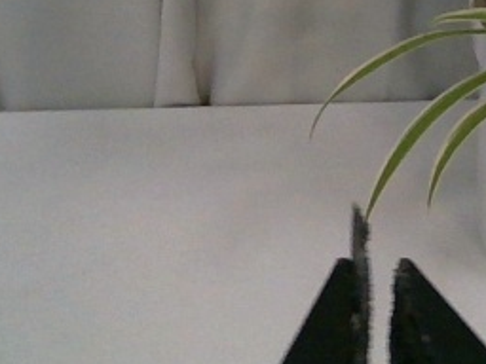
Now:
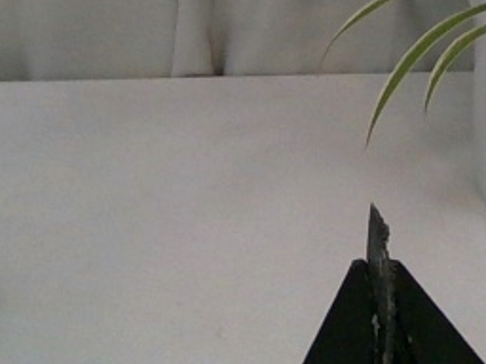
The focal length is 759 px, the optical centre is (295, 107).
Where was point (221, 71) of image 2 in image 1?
[207, 100]
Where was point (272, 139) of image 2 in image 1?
[260, 181]
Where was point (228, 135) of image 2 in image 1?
[214, 177]
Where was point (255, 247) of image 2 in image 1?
[241, 313]
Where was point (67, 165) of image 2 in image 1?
[40, 213]
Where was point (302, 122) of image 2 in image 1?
[293, 161]
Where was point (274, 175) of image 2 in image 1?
[262, 225]
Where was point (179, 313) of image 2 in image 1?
out of view
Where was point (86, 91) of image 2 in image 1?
[62, 124]
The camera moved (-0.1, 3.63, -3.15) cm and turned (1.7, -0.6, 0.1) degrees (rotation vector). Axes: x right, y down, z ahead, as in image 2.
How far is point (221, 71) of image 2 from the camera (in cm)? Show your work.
In image 1: (207, 100)
Lens distortion: small
With the camera's turn undone = (207, 100) rotated by (-1.7, 0.6, -0.1) degrees = (215, 123)
Disparity in y = 123 − 71 = 52 px
Pixels from centre = 123 − 107 = 16 px
Depth = (focal length × move down − pixels from centre × move ahead) ÷ disparity = (759 × 3.63 − 16 × (-3.15)) ÷ 52 = (2755.17 − (-50.4)) ÷ 52 = 2805.57 ÷ 52 = 54.0 cm
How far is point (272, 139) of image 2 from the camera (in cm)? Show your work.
In image 1: (260, 181)
Lens distortion: small
With the camera's turn undone = (260, 181) rotated by (-1.7, 0.6, -0.1) degrees = (268, 204)
Disparity in y = 204 − 139 = 65 px
Pixels from centre = 204 − 107 = 97 px
Depth = (focal length × move down − pixels from centre × move ahead) ÷ disparity = (759 × 3.63 − 97 × (-3.15)) ÷ 65 = (2755.17 − (-305.55)) ÷ 65 = 3060.72 ÷ 65 = 47.1 cm
